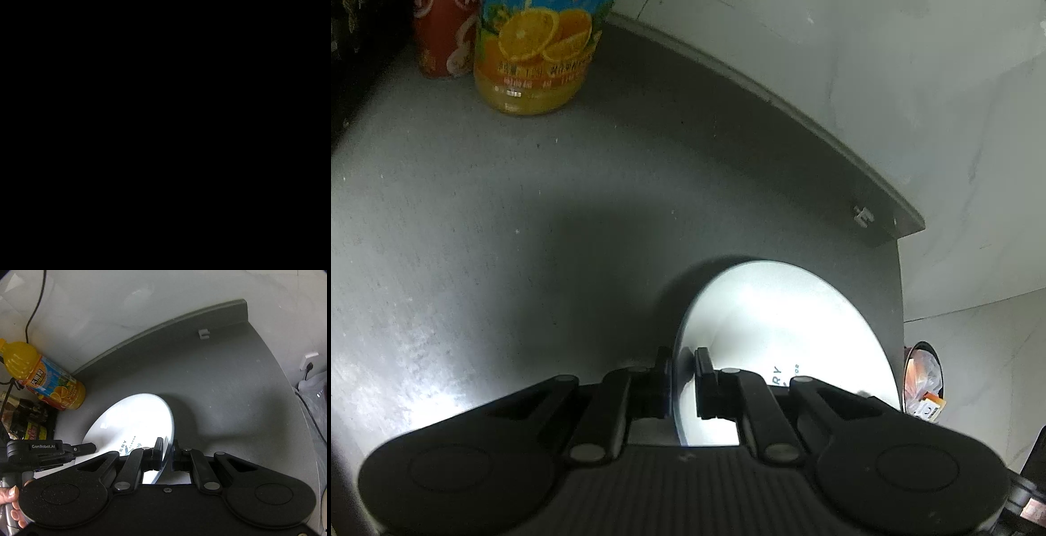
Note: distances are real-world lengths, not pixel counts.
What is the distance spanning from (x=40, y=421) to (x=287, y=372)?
88.7 centimetres

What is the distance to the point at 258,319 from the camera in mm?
264

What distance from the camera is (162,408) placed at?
16.1cm

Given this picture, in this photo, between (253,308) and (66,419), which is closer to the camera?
(253,308)

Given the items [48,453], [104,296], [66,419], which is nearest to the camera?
[48,453]

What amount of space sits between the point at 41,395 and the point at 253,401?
1.601 ft

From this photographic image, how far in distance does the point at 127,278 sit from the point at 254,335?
255 millimetres

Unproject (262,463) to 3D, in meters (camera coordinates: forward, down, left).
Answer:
(0.156, 0.075, -0.120)

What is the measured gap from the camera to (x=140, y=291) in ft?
0.683

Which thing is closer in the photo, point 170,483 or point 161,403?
point 161,403

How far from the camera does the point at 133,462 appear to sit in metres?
0.078

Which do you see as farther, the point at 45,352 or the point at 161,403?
the point at 45,352

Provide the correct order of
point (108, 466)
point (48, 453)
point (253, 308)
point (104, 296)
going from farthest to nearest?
point (253, 308)
point (104, 296)
point (48, 453)
point (108, 466)

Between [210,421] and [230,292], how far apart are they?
0.811ft

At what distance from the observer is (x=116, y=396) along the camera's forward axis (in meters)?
0.309

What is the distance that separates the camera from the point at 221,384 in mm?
226

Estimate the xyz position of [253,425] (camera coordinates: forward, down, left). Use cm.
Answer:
(18.1, 2.8, -11.6)

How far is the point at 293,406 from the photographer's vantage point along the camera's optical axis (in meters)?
0.163

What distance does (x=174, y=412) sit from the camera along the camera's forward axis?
23.9 centimetres

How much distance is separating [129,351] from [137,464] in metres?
0.291

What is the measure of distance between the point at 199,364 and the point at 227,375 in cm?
5.7

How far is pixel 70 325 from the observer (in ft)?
0.781

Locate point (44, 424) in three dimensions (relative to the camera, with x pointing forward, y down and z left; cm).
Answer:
(35.6, 6.0, 38.9)
